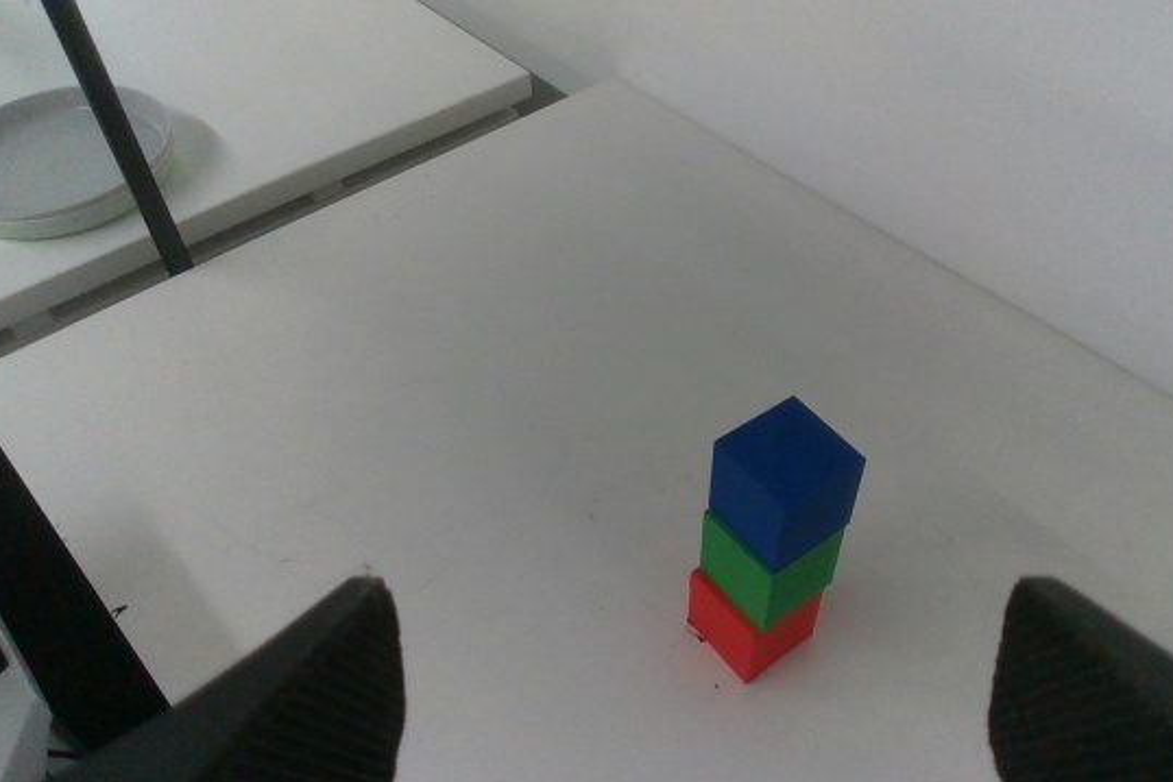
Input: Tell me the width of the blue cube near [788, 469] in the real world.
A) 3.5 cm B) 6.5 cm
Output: B)
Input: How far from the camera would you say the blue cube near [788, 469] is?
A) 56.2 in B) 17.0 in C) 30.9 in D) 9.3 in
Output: B)
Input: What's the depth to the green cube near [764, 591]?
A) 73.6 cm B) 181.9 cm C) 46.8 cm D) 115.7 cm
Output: C)
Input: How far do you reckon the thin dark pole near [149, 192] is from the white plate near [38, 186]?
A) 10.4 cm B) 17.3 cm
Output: B)
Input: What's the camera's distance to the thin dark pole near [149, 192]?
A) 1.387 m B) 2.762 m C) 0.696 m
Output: C)
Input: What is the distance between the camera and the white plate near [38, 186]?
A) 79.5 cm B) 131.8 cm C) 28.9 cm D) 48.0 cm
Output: A)
